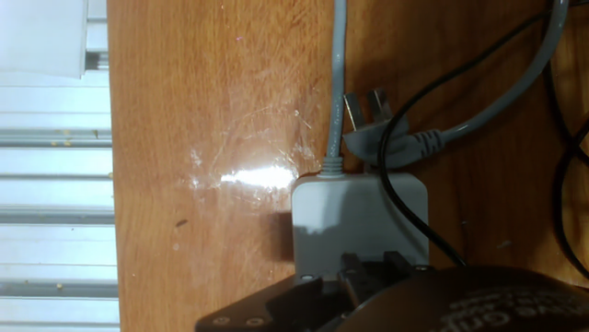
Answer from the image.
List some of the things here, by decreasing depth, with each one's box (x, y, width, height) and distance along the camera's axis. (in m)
gray power plug: [343, 89, 102, 79], 0.217 m
white power strip: [292, 173, 137, 106], 0.213 m

